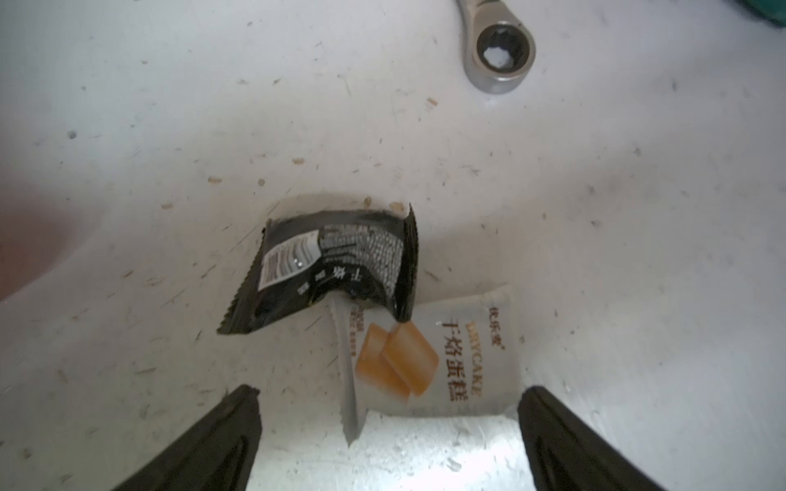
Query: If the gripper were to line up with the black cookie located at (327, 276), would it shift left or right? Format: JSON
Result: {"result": "left"}
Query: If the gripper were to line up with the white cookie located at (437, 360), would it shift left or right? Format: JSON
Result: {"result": "right"}
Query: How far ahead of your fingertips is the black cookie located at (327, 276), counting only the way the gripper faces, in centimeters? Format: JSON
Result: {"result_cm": 3.1}
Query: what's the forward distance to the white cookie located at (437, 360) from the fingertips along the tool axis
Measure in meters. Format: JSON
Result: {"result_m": 0.017}
